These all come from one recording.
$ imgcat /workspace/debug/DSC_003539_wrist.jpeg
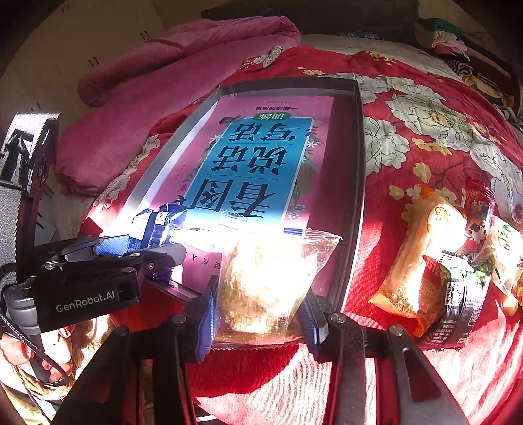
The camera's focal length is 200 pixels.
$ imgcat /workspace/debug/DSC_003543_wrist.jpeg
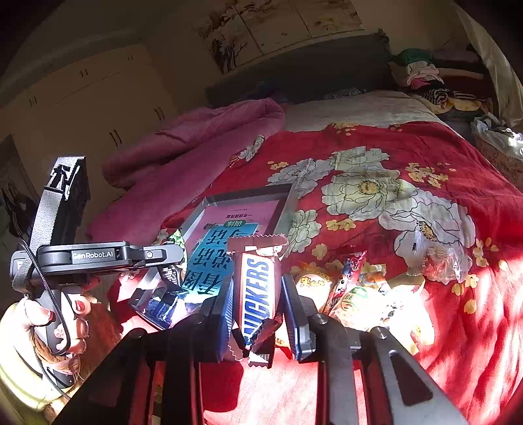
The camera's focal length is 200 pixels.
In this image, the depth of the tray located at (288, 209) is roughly 32 cm.
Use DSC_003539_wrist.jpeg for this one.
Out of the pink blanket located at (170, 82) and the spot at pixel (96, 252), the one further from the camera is the pink blanket located at (170, 82).
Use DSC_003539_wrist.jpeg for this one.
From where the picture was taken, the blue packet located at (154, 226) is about 15 cm away.
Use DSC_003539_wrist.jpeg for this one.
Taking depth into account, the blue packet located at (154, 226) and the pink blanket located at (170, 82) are 40 cm apart.
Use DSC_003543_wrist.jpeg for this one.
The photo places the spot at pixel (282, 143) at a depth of 64 cm.
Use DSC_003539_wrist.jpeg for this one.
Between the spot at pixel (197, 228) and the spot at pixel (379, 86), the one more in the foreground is the spot at pixel (197, 228).
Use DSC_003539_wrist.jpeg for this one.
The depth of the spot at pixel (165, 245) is 14 cm.
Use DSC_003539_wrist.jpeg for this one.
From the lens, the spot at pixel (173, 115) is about 30 cm away.
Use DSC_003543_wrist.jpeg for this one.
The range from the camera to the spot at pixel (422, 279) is 15 cm.
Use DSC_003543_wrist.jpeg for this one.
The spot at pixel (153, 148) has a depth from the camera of 77 cm.
